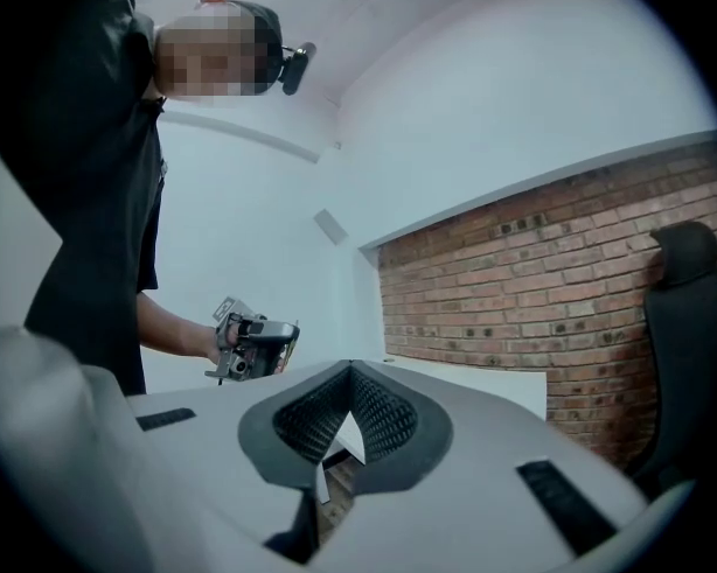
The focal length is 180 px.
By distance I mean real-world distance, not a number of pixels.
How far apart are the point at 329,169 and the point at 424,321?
1265mm

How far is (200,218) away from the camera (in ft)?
2.225

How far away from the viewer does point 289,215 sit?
976 millimetres

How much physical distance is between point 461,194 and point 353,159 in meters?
0.955

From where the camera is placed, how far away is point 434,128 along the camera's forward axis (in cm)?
66.5

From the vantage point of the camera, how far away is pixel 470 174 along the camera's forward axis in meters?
0.570

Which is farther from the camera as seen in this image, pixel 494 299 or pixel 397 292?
pixel 397 292

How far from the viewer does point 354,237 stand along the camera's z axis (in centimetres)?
112.5

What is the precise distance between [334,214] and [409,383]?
1.217 meters

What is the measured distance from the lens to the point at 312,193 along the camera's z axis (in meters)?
1.084

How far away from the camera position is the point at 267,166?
3.018 ft

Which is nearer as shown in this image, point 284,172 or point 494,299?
point 494,299

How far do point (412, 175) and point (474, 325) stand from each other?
2.574 ft

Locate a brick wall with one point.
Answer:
(544, 287)

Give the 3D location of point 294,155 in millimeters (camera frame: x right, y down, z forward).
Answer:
(-462, -945, 1042)

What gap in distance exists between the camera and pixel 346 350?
1.027m

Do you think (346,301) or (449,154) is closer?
(449,154)

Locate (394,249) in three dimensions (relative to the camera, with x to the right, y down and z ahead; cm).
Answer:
(22.5, -23.5, 107.9)
